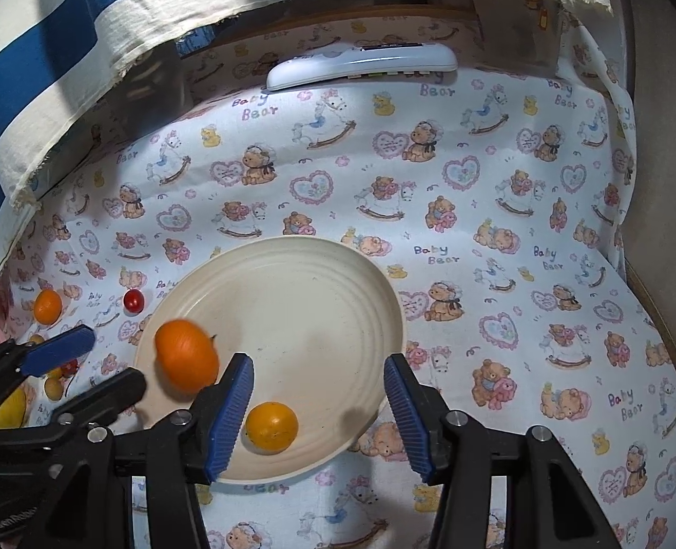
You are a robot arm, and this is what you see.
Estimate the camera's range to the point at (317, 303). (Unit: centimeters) Approximately 22.0 cm.
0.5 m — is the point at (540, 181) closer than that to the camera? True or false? True.
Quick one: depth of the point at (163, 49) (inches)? Approximately 6.9 in.
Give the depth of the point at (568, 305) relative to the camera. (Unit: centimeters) Approximately 20.5 cm.
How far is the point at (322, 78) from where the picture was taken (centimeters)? Approximately 17.8 cm.
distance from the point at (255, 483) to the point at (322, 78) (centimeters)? Approximately 25.0 cm.
